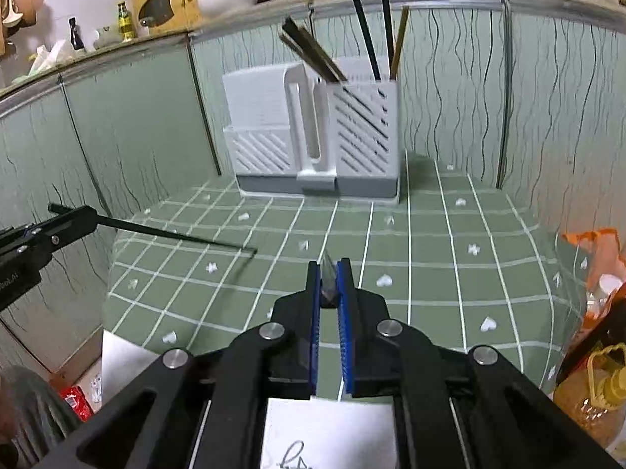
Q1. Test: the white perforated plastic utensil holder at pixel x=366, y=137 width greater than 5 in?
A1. nope

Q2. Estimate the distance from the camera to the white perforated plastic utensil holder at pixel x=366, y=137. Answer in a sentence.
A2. The white perforated plastic utensil holder at pixel x=366, y=137 has a depth from the camera of 14.4 in.

